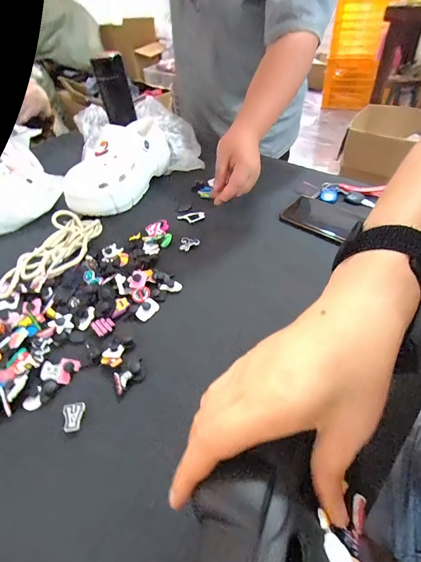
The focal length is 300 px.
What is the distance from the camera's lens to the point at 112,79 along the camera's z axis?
615 mm

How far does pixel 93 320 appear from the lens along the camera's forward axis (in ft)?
1.263

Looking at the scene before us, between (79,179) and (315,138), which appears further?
(315,138)

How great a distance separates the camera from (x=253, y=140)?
503mm

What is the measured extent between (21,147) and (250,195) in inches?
19.70

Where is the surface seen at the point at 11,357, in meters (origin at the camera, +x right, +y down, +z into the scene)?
(-0.234, 0.090, 0.359)

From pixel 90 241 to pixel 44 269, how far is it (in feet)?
0.268

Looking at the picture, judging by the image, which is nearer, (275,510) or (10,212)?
(275,510)

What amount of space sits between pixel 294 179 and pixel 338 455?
1.640 feet

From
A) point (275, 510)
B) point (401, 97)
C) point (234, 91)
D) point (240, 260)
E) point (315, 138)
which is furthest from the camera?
point (315, 138)

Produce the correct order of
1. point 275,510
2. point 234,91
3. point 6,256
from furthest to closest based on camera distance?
point 234,91 → point 6,256 → point 275,510

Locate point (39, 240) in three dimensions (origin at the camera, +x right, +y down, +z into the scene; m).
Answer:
(-0.291, -0.069, 0.519)

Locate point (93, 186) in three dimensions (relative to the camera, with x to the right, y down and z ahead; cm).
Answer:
(-19.5, -15.7, 50.7)

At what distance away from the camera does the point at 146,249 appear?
476mm

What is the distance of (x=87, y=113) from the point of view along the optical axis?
2.602 ft

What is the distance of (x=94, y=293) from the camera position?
1.321ft

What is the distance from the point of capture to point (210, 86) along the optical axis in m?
0.782

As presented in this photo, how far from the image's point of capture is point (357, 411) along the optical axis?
15.6 cm

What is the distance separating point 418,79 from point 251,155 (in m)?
2.111

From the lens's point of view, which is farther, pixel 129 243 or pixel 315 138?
pixel 315 138

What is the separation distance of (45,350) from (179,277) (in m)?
0.188

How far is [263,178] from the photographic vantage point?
0.554m

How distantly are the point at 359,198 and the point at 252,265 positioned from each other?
0.231 meters
